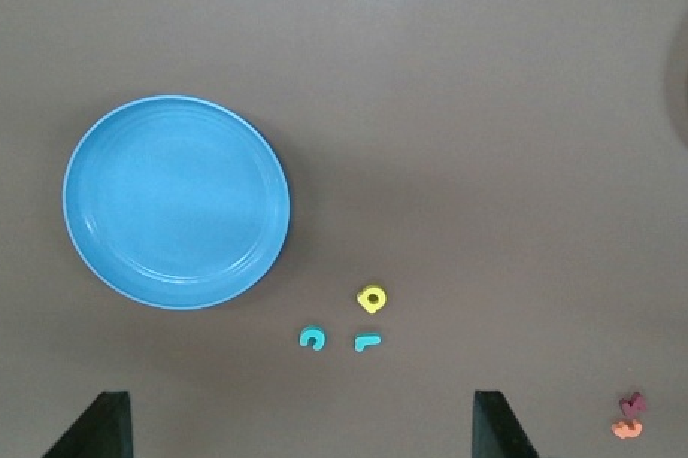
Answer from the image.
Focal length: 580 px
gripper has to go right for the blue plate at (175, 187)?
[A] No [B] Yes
[A] No
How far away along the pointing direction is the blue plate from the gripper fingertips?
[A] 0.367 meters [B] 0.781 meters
[A] 0.367 meters
